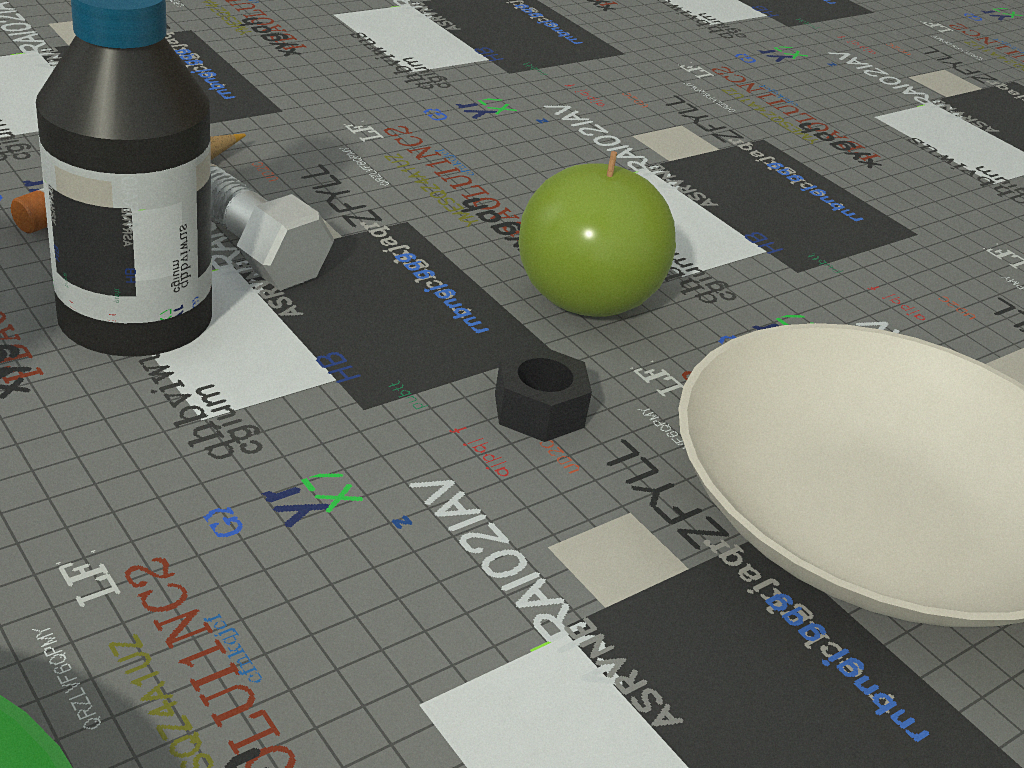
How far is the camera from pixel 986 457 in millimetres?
474

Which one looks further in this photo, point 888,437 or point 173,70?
point 888,437

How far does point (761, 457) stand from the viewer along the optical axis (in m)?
0.47

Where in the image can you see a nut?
[540,406]

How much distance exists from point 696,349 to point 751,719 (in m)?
0.19

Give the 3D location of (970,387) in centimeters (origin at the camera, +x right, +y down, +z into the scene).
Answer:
(17.4, 0.1, 48.6)

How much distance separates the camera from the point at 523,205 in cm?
60.4

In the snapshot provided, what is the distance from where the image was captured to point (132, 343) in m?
0.47

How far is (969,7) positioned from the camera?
0.93 m

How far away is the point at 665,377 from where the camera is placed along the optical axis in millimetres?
507

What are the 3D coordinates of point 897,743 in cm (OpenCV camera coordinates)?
(11.3, 10.5, 37.3)

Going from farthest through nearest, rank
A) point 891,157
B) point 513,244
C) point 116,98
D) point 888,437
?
point 891,157 > point 513,244 > point 888,437 > point 116,98

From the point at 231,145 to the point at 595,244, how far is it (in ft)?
0.67

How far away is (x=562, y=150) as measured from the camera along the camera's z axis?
25.85 inches

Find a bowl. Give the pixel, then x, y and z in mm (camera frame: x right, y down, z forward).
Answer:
(868, 467), at (131, 31, 470)

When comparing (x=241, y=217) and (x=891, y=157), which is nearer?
(x=241, y=217)

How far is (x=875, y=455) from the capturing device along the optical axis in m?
0.48

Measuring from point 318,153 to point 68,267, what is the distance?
0.623 feet

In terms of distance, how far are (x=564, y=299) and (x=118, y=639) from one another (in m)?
0.23
